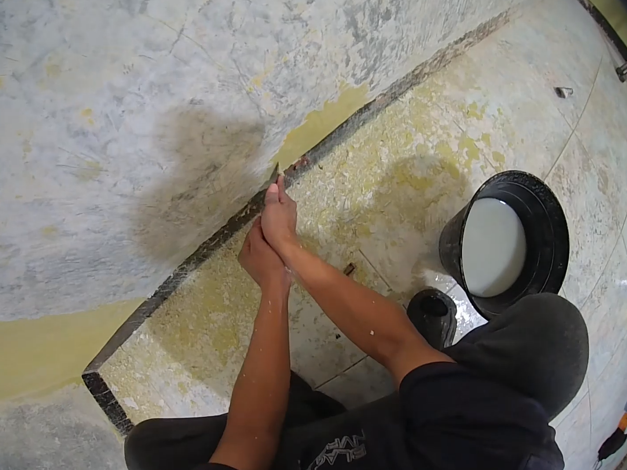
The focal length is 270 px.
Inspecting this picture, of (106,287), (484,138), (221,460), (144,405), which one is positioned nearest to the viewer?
(221,460)

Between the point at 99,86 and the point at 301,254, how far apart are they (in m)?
0.342

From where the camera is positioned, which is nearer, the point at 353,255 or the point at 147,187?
the point at 147,187

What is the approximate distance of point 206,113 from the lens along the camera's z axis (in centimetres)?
24.6

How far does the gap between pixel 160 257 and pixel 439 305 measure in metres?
0.581

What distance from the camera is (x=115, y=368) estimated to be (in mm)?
709

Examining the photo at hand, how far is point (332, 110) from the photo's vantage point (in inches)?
16.78

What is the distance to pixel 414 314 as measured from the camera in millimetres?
535

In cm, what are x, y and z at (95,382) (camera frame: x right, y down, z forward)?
(-82.8, 58.4, 66.9)

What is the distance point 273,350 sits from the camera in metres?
0.370

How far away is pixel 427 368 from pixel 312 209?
0.431 m

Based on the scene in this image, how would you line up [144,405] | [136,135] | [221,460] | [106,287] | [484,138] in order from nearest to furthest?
[136,135] < [221,460] < [106,287] < [484,138] < [144,405]

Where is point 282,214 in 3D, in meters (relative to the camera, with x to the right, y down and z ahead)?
(-0.050, -0.033, 0.427)

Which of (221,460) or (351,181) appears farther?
(351,181)

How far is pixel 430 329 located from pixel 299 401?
1.121ft

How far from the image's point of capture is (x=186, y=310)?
0.652 m

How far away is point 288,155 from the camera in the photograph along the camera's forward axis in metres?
0.475

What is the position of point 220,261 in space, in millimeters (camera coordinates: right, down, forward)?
(-229, 66, 636)

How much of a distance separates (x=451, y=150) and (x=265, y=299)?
20.77 inches

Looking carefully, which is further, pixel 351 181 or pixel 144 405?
pixel 144 405

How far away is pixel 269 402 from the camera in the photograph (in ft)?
1.074

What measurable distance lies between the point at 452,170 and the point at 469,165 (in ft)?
0.168

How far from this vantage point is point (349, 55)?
312mm
